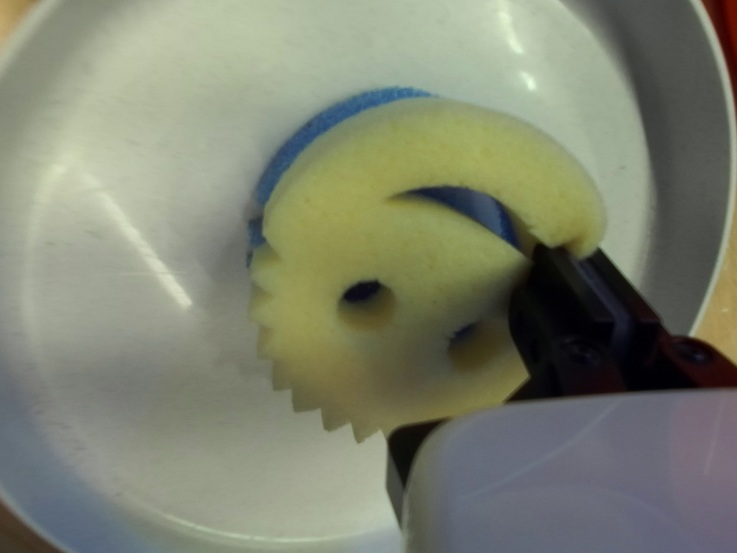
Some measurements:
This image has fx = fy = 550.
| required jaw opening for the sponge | 7.4 centimeters |
